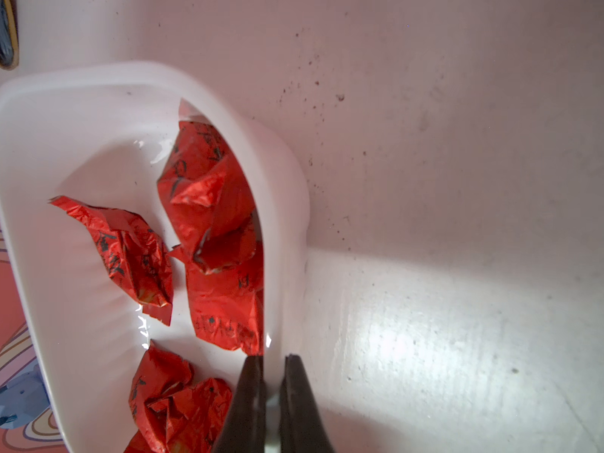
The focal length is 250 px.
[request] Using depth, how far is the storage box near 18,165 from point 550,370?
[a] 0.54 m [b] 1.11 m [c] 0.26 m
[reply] c
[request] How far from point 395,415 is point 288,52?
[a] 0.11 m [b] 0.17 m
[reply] b
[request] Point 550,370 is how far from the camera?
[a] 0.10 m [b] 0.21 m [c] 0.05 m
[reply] a
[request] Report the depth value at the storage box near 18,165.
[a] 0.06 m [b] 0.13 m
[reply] b
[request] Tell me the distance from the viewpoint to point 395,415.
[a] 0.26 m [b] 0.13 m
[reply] b
